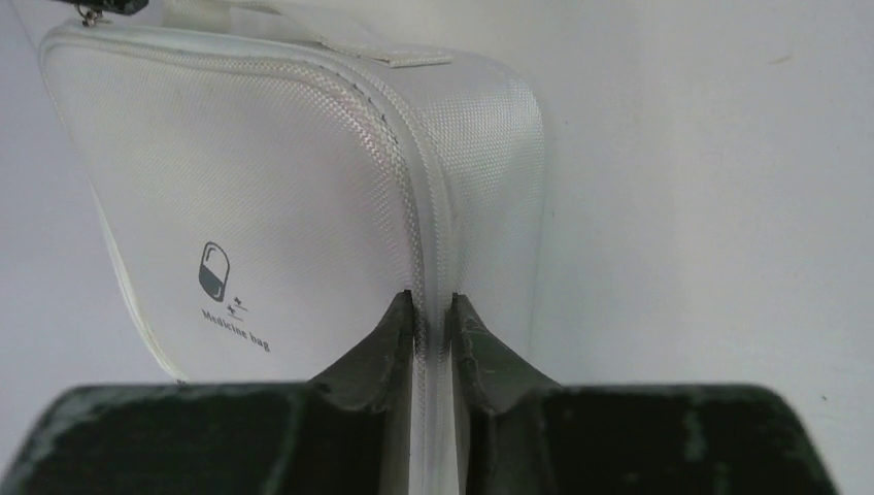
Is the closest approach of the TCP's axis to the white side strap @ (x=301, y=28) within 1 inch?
Nope.
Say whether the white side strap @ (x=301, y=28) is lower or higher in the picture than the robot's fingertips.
Higher.
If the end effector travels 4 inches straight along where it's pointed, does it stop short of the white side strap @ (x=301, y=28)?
Yep.
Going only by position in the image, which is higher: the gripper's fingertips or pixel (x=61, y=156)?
Pixel (x=61, y=156).
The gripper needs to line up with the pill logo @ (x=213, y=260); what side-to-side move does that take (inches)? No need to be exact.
4 inches left.
